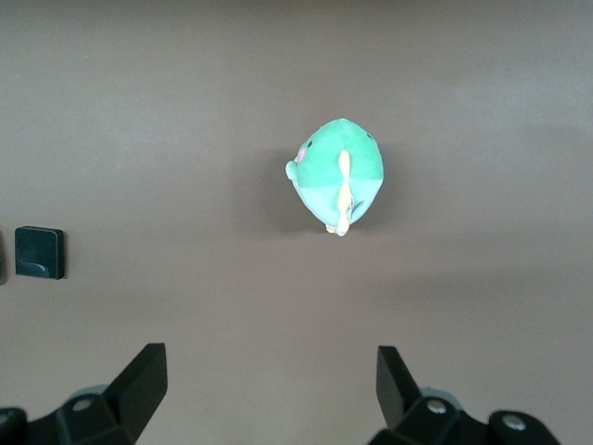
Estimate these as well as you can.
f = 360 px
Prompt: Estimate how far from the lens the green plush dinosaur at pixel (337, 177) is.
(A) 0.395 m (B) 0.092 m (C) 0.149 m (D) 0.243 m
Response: A

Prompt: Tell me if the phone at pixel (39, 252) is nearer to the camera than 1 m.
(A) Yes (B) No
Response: A

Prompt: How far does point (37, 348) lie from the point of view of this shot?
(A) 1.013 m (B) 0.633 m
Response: B

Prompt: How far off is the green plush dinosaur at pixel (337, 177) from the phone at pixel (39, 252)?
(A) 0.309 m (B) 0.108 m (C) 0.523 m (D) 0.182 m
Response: C

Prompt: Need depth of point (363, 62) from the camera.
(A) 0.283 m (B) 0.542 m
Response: B

